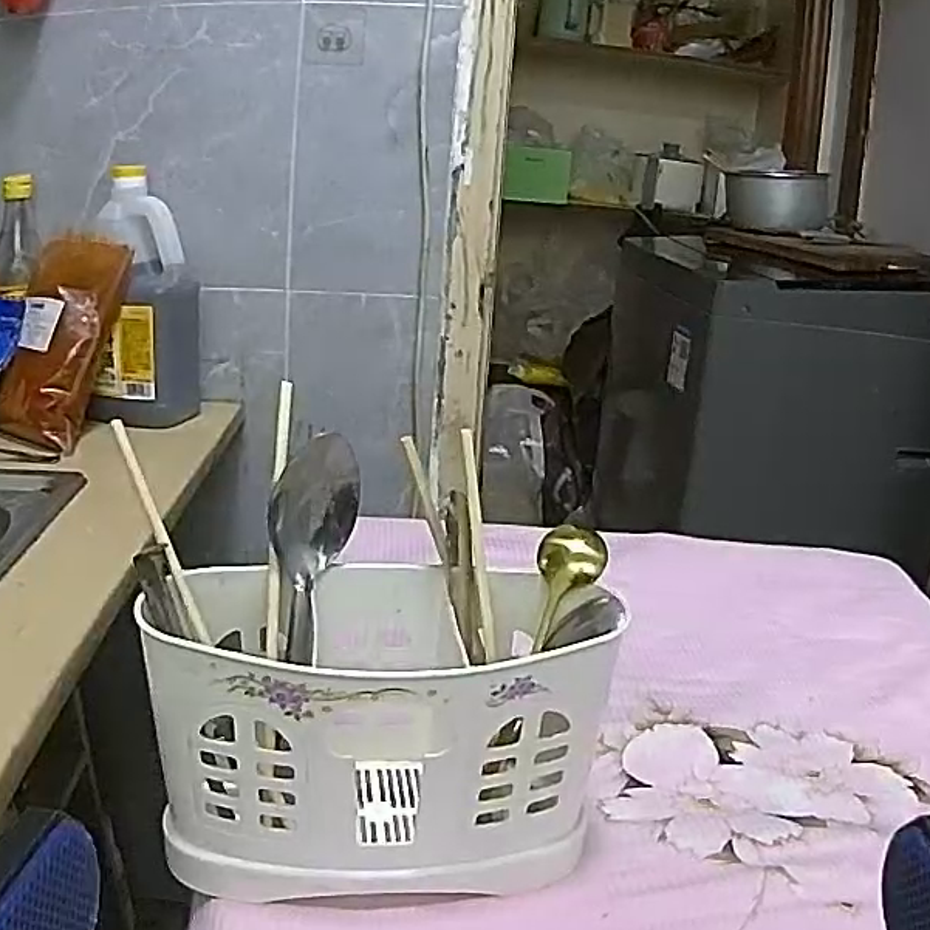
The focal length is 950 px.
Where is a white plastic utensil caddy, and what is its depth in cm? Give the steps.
Location: (355, 772)
Endpoints: (158, 736), (599, 724)
Apparent size = sqrt((599 - 158)**2 + (736 - 724)**2) = 441 px
Physical size ~ 17.1 cm
Distance from the camera = focal length * physical size / apparent size = 950 * 17.1 / 441 = 36.8 cm
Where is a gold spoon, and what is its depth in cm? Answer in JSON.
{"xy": [570, 556], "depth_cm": 38.9}
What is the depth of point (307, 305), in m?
0.93
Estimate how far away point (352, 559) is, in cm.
66.4
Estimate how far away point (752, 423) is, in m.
1.38
